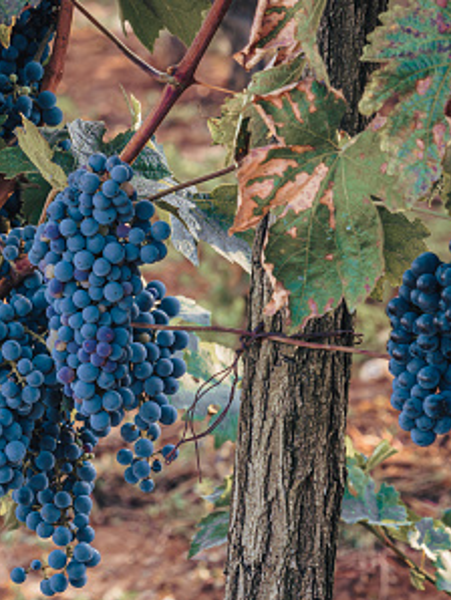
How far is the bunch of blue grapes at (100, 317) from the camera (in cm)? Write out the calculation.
Opposite edges: (74, 170), (146, 480)
Actual size ≈ 25.7 cm
Apparent size = √((146 − 74)² + (480 − 170)²) = 318 px
Focal length ≈ 2410 px
Distance = focal length × actual size ÷ apparent size = 2410 × 25.7 ÷ 318 = 194.8 cm
